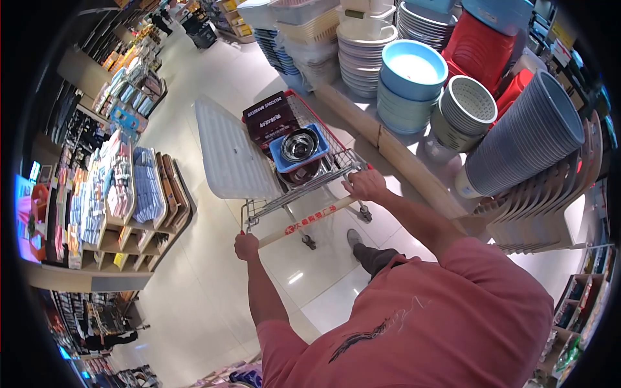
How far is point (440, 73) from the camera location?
2.294ft

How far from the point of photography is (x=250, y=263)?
535 mm

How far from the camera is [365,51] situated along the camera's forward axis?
32.80 inches

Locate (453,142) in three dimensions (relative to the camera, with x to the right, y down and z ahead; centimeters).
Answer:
(62.3, -26.3, 74.9)

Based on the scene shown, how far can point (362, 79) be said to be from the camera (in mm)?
1107

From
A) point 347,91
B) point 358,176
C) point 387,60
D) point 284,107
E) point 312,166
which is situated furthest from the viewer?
point 347,91

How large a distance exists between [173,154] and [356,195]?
9.416 feet

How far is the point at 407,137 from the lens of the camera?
1130 mm

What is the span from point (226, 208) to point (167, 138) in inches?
71.92

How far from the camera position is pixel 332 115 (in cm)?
170.2

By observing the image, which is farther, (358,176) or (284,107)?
(284,107)

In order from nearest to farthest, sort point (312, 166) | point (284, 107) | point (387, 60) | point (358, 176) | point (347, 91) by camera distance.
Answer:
1. point (358, 176)
2. point (387, 60)
3. point (284, 107)
4. point (312, 166)
5. point (347, 91)

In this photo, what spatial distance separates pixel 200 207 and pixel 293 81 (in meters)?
1.569

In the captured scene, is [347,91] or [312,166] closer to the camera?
[312,166]

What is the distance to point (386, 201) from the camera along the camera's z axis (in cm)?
50.0

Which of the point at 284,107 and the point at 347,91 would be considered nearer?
the point at 284,107

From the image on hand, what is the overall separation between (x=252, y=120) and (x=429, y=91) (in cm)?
88.3

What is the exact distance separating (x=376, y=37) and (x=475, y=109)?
0.616 meters

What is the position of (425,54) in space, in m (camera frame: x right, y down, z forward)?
(0.509, -0.692, 0.662)

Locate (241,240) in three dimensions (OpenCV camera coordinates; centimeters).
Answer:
(-25.5, 13.7, 60.2)

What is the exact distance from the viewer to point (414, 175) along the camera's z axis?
1.285 m

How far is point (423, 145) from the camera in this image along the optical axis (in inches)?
42.94

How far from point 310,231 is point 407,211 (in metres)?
1.174
